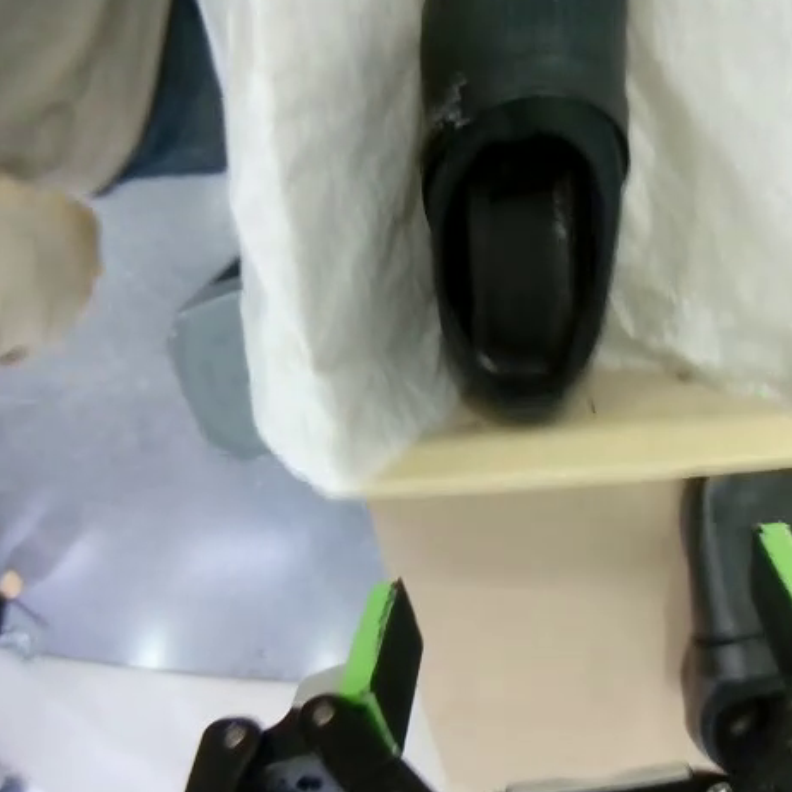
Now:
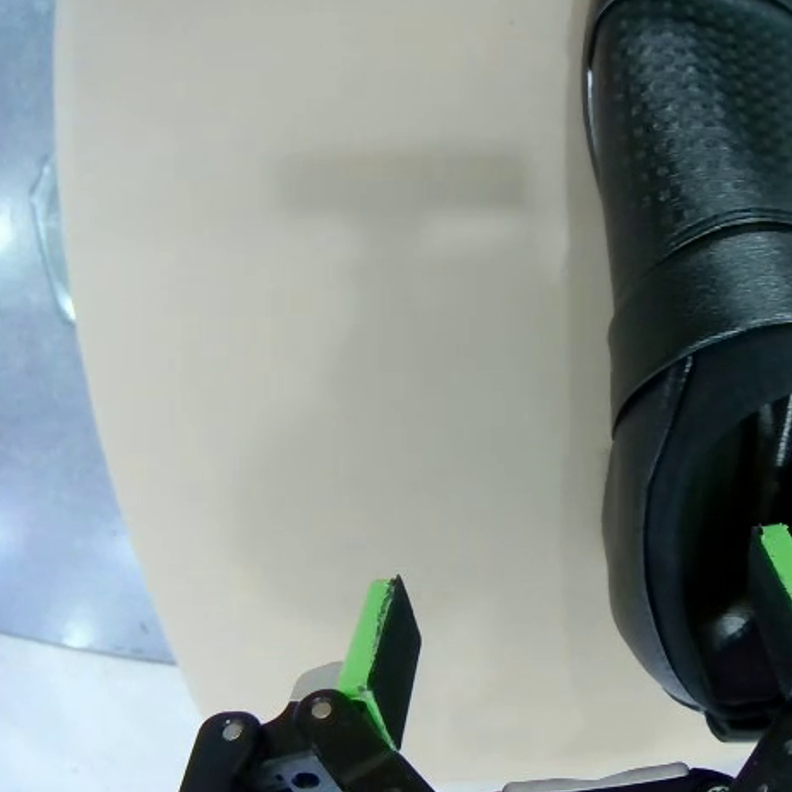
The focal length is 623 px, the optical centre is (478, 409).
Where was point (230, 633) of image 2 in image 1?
[473, 740]
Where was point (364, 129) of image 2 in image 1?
[569, 541]
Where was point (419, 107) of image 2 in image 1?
[597, 531]
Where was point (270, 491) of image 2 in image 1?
[509, 681]
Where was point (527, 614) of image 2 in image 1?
[637, 719]
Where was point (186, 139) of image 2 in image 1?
[468, 544]
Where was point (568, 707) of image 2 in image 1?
[656, 756]
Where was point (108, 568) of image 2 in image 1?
[226, 607]
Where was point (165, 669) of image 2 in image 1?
[279, 688]
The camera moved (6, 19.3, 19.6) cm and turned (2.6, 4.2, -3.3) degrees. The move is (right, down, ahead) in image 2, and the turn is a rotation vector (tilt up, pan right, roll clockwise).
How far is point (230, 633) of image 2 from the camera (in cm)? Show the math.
Same point in image 1: (473, 740)
Lens distortion: too large to triangulate
Depth by eye: about 26.2 cm
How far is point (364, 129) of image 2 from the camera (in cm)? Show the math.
Same point in image 1: (569, 541)
Lens distortion: too large to triangulate
Depth by eye: about 18.5 cm
